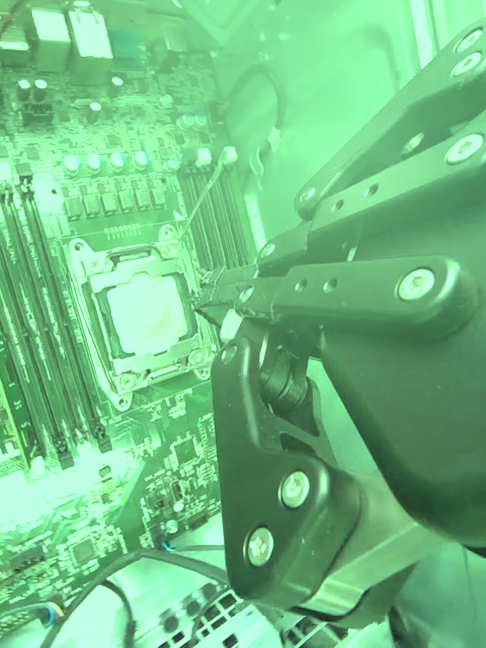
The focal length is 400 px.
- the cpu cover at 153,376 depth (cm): 24.3
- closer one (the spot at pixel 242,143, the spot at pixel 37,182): spot at pixel 37,182
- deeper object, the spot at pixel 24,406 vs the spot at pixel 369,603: spot at pixel 24,406
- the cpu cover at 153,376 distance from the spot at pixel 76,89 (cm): 17.1
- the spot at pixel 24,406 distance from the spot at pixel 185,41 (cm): 23.2
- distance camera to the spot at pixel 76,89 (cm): 22.6
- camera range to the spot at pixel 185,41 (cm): 24.4
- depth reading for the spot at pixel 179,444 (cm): 25.8
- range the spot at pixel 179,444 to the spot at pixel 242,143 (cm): 20.5
